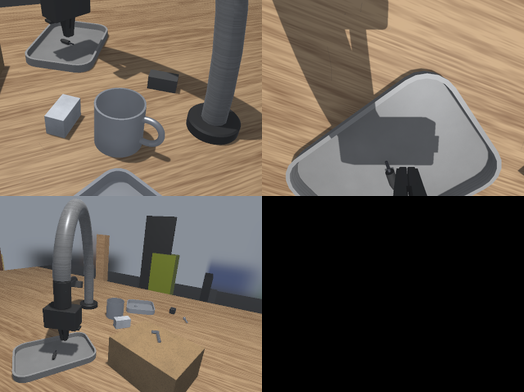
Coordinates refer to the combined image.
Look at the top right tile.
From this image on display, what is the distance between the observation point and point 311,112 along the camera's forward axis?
18.3 centimetres

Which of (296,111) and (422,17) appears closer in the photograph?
(422,17)

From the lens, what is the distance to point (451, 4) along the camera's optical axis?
0.496 ft

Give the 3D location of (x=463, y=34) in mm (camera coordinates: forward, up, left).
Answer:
(158, 59, -65)

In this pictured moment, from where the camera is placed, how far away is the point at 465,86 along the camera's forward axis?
171mm

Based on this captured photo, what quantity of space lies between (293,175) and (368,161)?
0.283 ft

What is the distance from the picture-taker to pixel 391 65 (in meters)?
0.167

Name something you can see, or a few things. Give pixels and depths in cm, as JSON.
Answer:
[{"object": "plug", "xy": [390, 175], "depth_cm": 18.7}, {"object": "tray", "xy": [401, 140], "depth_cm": 18.6}]

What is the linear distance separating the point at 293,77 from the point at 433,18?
14.8 cm

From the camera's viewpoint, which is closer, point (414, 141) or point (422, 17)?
point (422, 17)

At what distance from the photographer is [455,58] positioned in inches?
6.45

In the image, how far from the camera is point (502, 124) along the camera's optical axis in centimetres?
18.2

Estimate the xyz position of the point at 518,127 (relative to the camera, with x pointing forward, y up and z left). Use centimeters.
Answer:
(18.2, -3.1, -13.4)

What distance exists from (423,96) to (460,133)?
5.8 cm

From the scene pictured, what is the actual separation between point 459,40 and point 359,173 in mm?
179

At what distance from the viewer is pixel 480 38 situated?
158 mm

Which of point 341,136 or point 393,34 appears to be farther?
point 341,136

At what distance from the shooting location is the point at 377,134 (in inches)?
7.29
